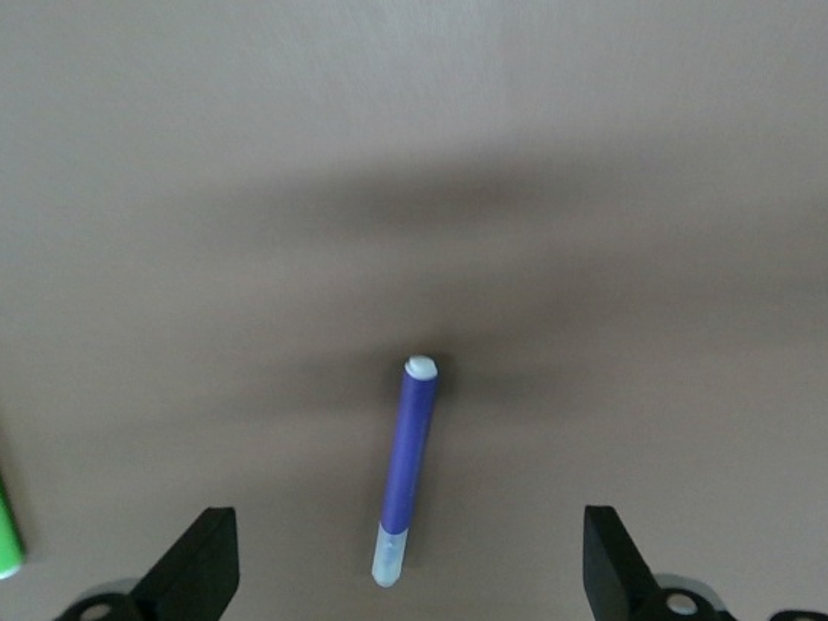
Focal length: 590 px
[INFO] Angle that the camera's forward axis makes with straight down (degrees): 22
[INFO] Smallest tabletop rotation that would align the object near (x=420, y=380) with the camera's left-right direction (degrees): 81
